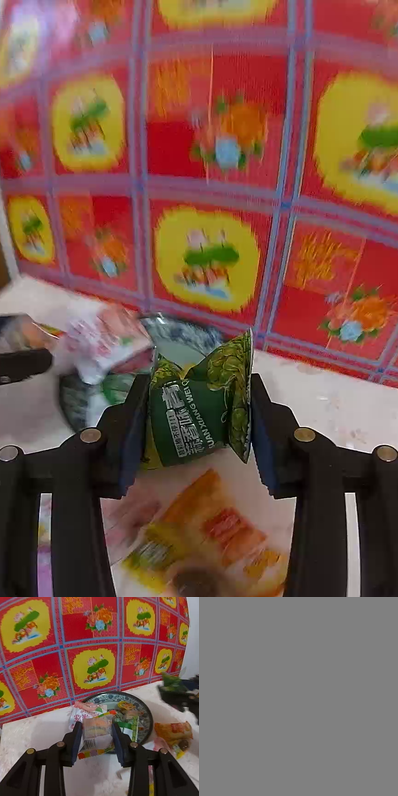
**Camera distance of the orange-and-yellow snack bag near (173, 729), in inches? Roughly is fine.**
It's 7 in away.

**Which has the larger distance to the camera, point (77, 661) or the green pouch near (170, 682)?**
Point (77, 661) is more distant.

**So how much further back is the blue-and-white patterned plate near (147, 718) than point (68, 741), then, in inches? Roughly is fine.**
The blue-and-white patterned plate near (147, 718) is farther by 5 in.

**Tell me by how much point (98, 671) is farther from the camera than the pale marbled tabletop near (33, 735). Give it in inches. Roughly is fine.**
It's 3 in farther away.

